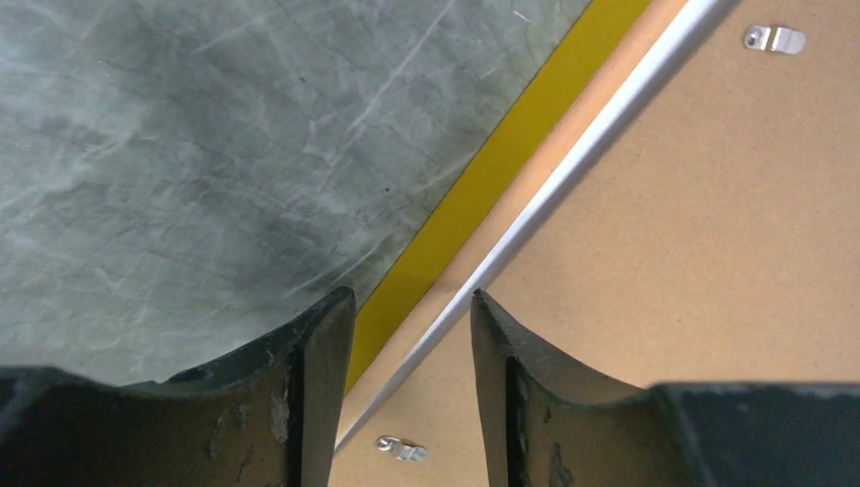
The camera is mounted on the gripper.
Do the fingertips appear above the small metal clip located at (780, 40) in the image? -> No.
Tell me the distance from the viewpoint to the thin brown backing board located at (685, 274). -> About 0.188 meters.
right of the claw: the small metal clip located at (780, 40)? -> yes
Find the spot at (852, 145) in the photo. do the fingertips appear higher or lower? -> In the photo, the fingertips appear lower than the spot at (852, 145).
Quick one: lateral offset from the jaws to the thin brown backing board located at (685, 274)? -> Probably 0.116 meters to the right.
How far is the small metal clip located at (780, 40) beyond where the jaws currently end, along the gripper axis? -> That'd be 0.074 meters.
